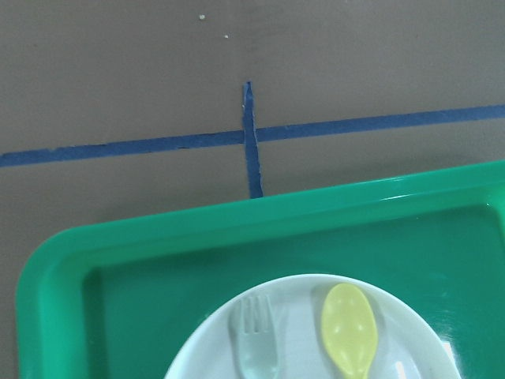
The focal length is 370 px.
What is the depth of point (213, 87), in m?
0.263
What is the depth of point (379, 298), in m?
0.228
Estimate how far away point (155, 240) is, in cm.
20.7
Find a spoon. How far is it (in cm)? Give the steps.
Pixel: (348, 321)
Opposite edges: (321, 331), (376, 331)
Size in pixels = 376 − 321 = 55 px
Real size ≈ 3.4 cm
Distance from the camera = focal length × real size ÷ size in pixels = 370 × 3.4 ÷ 55 = 22.9 cm
